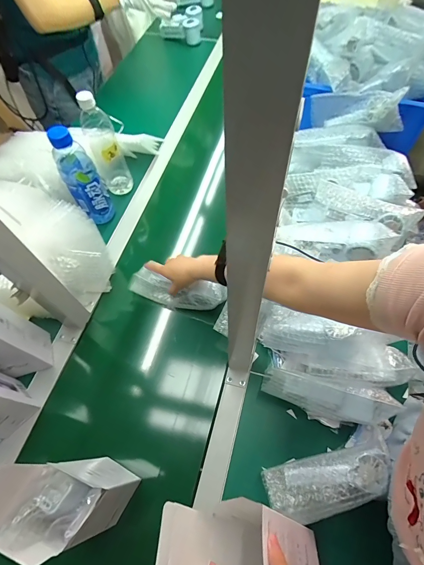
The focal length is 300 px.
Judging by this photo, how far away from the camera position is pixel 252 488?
0.468 m

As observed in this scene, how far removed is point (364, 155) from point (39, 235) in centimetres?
68.7

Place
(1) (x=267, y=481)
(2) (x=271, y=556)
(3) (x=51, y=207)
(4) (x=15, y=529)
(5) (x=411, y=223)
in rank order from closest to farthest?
(2) (x=271, y=556) → (4) (x=15, y=529) → (1) (x=267, y=481) → (5) (x=411, y=223) → (3) (x=51, y=207)

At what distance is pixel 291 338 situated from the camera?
0.490 meters

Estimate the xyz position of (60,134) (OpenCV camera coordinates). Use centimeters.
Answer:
(-27.5, -26.6, 60.6)

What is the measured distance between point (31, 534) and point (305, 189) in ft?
2.362

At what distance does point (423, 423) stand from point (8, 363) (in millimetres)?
603

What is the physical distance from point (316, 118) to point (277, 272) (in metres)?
0.542

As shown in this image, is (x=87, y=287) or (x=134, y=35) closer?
(x=87, y=287)

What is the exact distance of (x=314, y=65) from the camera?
0.755 meters

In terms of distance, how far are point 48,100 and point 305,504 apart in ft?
4.104

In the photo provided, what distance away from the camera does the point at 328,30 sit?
74.0 cm

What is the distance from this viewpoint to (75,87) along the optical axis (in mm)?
1014

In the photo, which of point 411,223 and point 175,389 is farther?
point 175,389

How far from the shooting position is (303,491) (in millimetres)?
388

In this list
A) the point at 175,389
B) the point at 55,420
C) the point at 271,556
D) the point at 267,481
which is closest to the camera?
the point at 271,556

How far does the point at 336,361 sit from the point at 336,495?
0.655 ft

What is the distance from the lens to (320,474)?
16.14 inches

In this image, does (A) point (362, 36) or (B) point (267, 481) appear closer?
(B) point (267, 481)

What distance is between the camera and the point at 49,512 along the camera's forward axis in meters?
0.328

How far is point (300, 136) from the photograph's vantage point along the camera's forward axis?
0.721m

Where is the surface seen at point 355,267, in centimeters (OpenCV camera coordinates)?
(15.1, -1.4, 30.3)

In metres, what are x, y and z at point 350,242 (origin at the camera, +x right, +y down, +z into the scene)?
(0.239, -0.066, 0.504)
